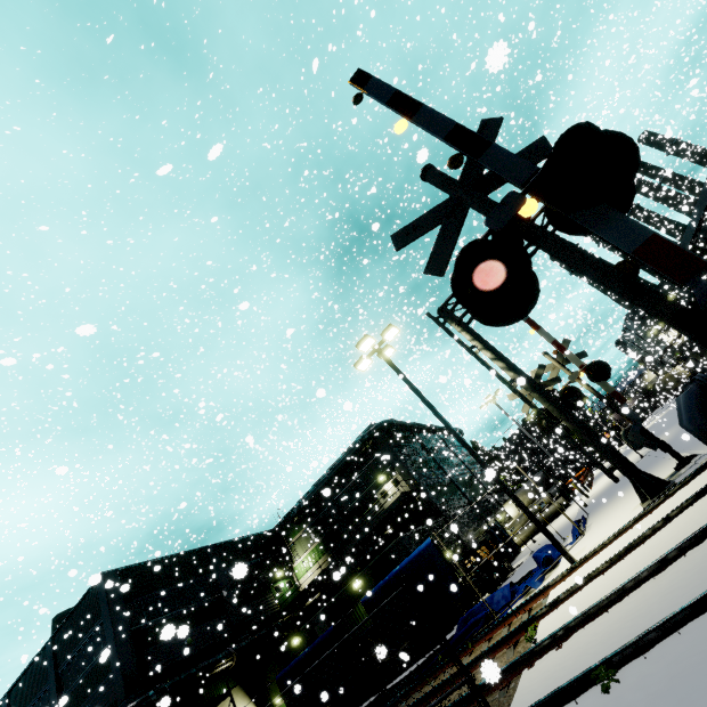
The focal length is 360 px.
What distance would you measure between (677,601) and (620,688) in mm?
1416

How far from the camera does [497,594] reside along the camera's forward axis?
13.4m

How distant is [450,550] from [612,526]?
1720 centimetres

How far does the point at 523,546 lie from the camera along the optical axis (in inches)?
1208

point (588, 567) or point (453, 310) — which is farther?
point (453, 310)

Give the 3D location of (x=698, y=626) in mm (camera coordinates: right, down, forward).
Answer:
(3526, 2788, 3710)

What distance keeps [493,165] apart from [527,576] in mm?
15595

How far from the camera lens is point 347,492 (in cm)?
3436

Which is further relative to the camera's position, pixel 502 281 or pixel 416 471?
pixel 416 471

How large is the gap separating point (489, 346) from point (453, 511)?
23.0m

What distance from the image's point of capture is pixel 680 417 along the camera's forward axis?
2.87 meters

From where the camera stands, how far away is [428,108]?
15.4 ft

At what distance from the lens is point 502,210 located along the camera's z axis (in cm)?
371

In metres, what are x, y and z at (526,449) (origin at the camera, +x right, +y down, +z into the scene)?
(30.90, 17.19, 64.96)

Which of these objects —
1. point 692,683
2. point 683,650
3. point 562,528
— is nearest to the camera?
point 692,683

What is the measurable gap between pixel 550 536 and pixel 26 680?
40233 mm

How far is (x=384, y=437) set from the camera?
33439 millimetres

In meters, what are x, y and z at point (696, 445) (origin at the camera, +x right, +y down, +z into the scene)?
(13.35, 3.57, 14.16)

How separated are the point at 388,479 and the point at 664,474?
19652 mm

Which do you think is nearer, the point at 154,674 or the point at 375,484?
the point at 154,674

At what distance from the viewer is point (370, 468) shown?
33.6 metres

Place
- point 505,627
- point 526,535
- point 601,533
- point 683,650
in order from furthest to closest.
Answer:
point 526,535
point 601,533
point 505,627
point 683,650

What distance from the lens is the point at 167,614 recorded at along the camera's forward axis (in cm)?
2586
